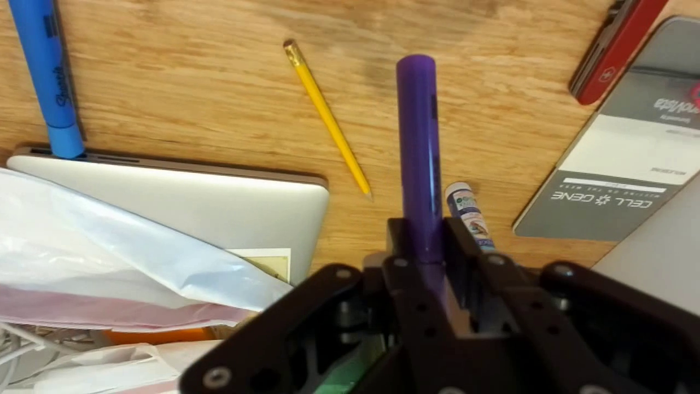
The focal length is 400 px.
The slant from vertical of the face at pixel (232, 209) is 88 degrees.
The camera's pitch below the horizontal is 44 degrees.
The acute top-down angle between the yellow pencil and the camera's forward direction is 26 degrees.
